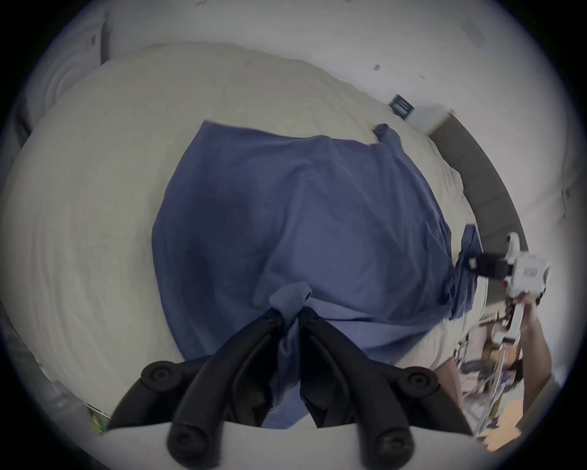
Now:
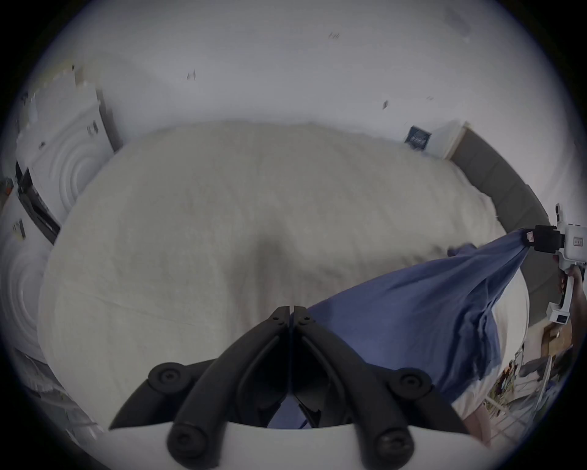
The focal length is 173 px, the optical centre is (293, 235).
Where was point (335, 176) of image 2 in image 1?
[318, 91]
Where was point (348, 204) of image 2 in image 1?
[327, 107]
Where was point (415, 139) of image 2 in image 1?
[398, 106]
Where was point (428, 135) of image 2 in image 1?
[411, 108]
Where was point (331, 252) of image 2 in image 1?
[307, 125]
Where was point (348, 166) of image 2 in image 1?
[331, 92]
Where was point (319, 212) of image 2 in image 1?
[299, 101]
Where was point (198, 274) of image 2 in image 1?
[169, 115]
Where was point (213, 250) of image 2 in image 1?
[190, 101]
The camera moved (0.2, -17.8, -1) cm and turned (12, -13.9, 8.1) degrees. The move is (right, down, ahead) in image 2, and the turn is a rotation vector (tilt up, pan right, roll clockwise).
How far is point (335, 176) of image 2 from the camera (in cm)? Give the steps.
Match in image 1: (318, 91)
Lens distortion: too large to triangulate
Estimated depth ≈ 44.9 cm
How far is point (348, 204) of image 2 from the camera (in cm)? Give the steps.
Match in image 1: (327, 107)
Lens distortion: too large to triangulate
Estimated depth ≈ 38.8 cm
